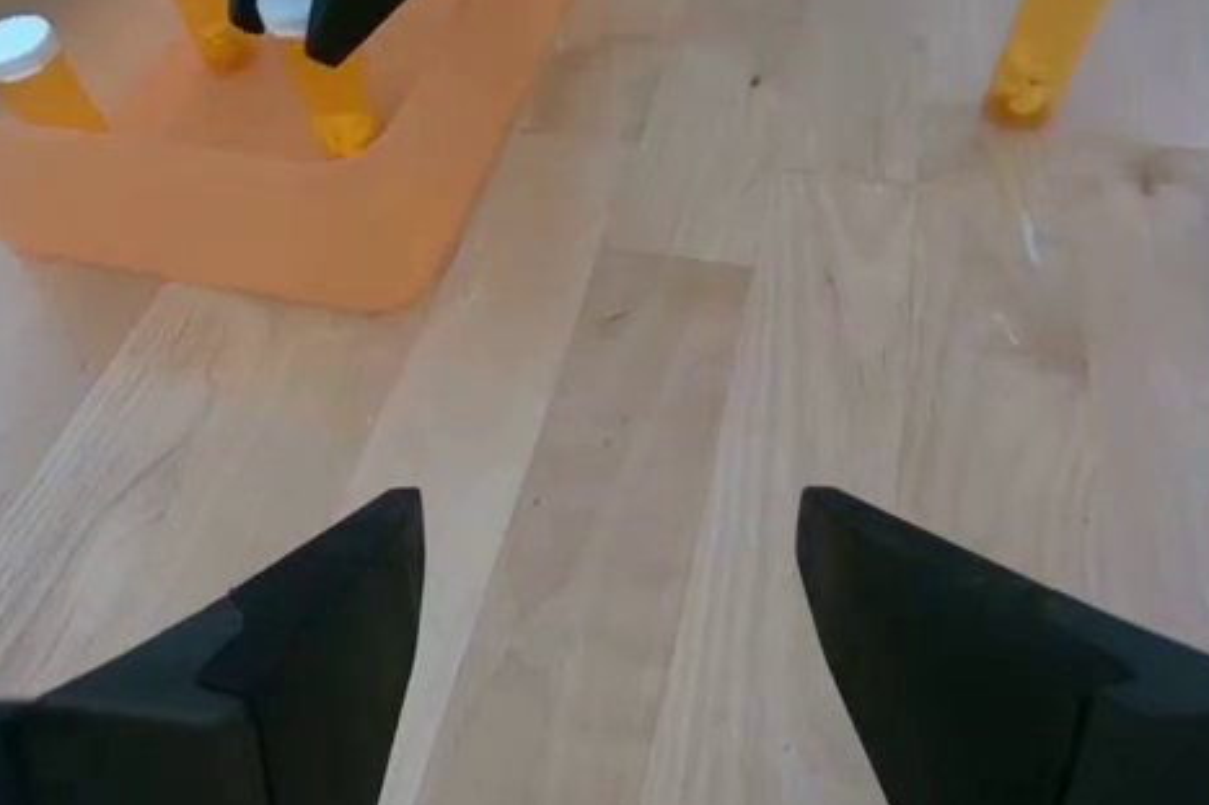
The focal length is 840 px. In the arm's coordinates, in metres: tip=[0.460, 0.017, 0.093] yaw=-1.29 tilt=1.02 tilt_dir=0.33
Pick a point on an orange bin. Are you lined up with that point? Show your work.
Orange bin: at (203, 195)
Where the gripper would land if it went straight down: (623, 736)
Error right in the image ≈ -0.105 m
Error up in the image ≈ 0.128 m
Image right, in the arm's axes = (cos(yaw), sin(yaw)) = (cos(-1.29), sin(-1.29)) = (0.277, -0.961)
Image up, in the arm's axes = (-sin(yaw), cos(yaw)) = (0.961, 0.277)
Move = error right × image right + error up × image up = -0.105 × (0.277, -0.961) + 0.128 × (0.961, 0.277) = (0.094, 0.136) m
Target = tip + move = (0.460, 0.017) + (0.094, 0.136) = (0.554, 0.153) m
Distance to move = √(0.094² + 0.136²) = 0.165 m
Lined up (within 0.02 m)? 0.165 ≥ 0.02, so no
